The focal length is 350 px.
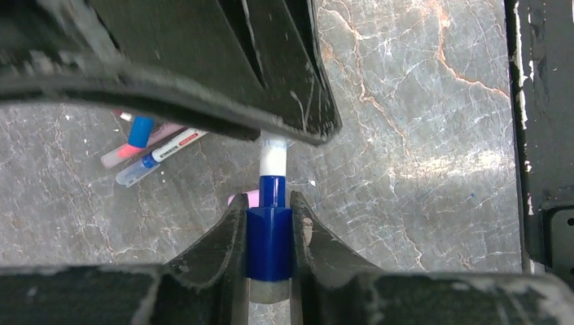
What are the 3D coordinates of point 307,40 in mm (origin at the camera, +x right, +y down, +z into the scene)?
(6, -38, 109)

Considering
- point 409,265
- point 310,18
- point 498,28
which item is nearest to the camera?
point 310,18

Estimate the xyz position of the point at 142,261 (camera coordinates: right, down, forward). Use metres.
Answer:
(-0.136, 0.093, 0.326)

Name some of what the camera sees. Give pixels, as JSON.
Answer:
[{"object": "blue cap", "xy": [269, 246]}]

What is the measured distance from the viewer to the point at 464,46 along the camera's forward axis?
0.892 feet

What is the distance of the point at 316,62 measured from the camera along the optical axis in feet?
0.372

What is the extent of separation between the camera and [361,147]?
290mm

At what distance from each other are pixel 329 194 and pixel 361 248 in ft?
0.178

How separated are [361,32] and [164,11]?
0.226m

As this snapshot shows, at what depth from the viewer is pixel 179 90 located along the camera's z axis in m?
0.079

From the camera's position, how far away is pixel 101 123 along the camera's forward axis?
30.6 centimetres

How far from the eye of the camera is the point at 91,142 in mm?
309

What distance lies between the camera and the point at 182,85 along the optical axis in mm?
80

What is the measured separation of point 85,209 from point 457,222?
0.327 metres

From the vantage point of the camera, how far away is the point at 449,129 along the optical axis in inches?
11.10

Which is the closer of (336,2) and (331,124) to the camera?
(331,124)

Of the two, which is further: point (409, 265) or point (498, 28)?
point (409, 265)

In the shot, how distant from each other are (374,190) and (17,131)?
1.070ft
